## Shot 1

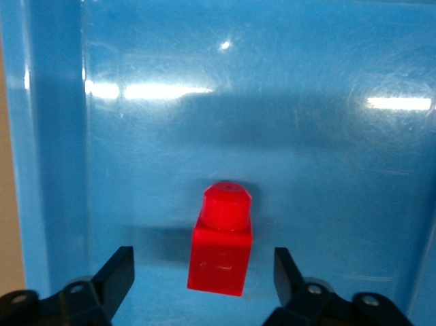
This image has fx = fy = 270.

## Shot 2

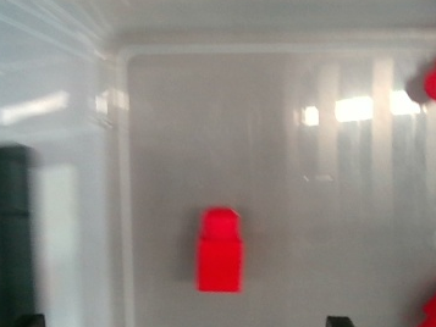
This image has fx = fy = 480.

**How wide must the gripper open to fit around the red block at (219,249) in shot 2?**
3.3 cm

